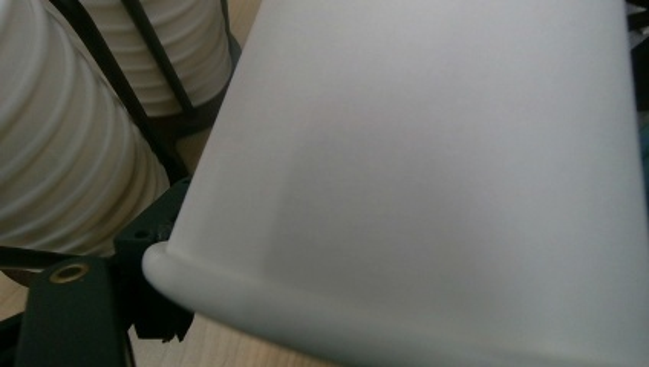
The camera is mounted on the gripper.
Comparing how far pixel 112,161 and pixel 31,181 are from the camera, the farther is pixel 112,161.
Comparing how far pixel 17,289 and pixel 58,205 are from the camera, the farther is pixel 17,289.
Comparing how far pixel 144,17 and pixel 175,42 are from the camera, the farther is pixel 175,42.
